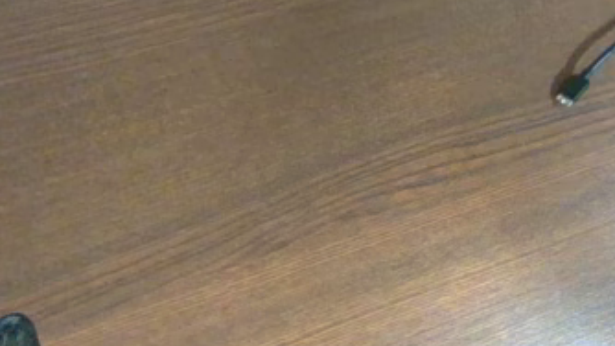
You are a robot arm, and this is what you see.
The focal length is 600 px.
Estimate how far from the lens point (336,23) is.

Around 46.3 cm.

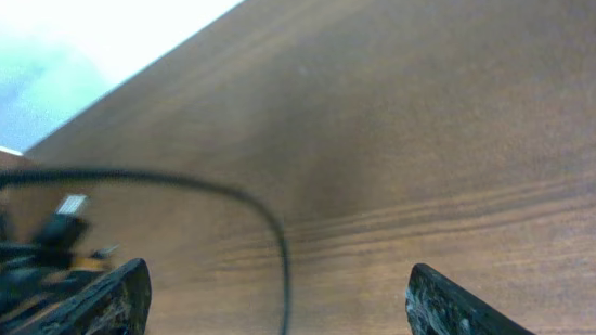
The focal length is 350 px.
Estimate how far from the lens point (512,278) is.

Around 25.7 cm.

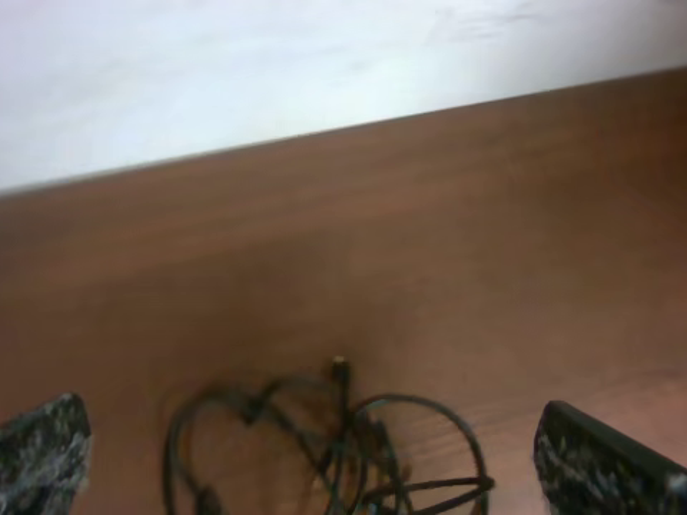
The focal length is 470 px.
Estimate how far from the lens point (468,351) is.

Around 49.2 cm.

